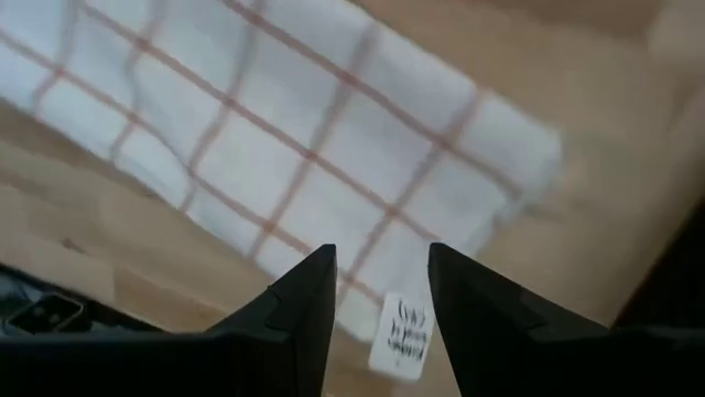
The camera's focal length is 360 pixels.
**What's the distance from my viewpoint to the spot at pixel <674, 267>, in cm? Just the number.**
19.6

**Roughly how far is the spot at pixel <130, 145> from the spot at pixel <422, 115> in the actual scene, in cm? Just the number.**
21.7

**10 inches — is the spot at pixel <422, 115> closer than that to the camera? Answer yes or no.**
Yes.

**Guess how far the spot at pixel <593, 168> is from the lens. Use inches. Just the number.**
7.6

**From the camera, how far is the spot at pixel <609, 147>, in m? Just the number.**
0.187

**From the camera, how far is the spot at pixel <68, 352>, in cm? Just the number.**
3.3

